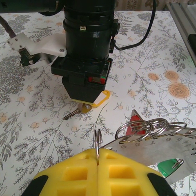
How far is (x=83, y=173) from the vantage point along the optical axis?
72mm

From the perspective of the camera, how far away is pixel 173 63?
0.36m

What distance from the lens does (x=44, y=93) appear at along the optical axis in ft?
1.02

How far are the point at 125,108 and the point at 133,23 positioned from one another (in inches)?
12.25

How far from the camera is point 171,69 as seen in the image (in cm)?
34.5

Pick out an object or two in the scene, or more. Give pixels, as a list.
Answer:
- flat silvery plate [166, 149]
- keyring [97, 140]

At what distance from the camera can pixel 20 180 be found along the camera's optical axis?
0.21 m

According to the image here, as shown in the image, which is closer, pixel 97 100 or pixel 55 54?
pixel 55 54

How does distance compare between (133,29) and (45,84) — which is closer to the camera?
(45,84)

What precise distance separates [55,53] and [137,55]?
244 millimetres

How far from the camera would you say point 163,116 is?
27.1 cm

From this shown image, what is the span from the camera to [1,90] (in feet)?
1.04

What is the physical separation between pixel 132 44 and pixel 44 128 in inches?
11.44

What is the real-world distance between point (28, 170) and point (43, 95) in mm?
138

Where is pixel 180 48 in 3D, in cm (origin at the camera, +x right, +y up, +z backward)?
(20.1, 12.0, -39.0)

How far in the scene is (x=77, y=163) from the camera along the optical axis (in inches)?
2.88

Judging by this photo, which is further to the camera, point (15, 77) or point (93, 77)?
point (15, 77)

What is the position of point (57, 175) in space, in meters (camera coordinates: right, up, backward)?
(-0.017, -0.032, -0.064)
